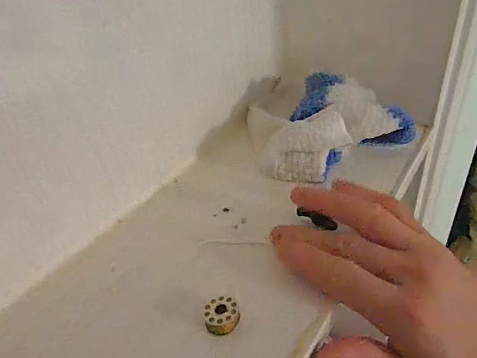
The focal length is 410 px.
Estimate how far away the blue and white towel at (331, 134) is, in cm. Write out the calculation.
Edge pixels: (264, 173), (404, 110)
Real size ≈ 13.1 cm
Size in the image = √((404 - 264)² + (173 - 110)²) = 154 px
Distance from the camera = focal length × real size / size in the image = 410 × 13.1 / 154 = 34.9 cm
